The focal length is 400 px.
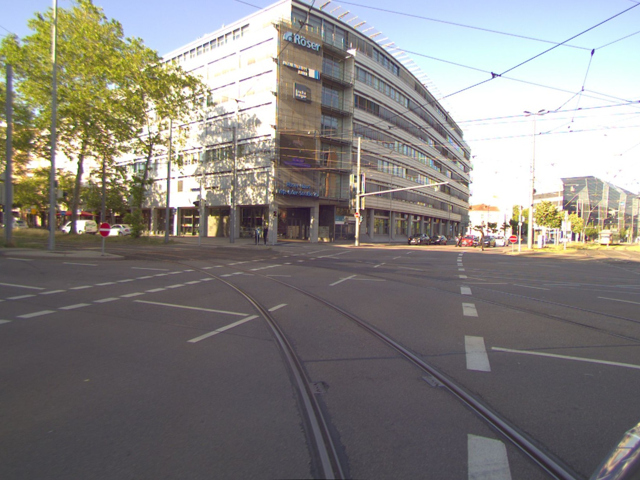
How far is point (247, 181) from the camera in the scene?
43.8 m

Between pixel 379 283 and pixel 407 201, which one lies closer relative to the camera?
pixel 379 283

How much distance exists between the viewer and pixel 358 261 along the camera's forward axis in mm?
17927

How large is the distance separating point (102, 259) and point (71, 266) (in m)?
2.44

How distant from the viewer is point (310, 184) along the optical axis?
4198 cm

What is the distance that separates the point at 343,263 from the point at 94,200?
155 ft

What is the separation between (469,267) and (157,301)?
1324cm

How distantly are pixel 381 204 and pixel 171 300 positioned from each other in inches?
1768

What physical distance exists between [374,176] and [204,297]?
43.3 metres

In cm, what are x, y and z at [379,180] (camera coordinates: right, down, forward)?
(752, -733, 5054)

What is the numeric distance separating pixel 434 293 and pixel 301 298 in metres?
3.35

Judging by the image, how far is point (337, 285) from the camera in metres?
10.4

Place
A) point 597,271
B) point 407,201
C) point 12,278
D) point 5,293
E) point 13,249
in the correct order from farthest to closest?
point 407,201, point 13,249, point 597,271, point 12,278, point 5,293

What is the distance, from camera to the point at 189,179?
5064cm

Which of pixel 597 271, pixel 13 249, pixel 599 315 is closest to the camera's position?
pixel 599 315

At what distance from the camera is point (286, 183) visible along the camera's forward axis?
40.3 m

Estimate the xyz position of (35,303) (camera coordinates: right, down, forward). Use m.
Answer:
(-5.20, 1.13, 7.28)

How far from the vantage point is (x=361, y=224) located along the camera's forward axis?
2017 inches

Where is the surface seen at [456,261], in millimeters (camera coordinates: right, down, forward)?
(7083, 1042, 20596)

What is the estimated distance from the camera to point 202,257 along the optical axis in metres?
18.5

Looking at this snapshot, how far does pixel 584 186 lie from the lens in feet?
115

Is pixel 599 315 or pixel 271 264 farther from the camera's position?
pixel 271 264

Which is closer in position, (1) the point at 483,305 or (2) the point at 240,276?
(1) the point at 483,305
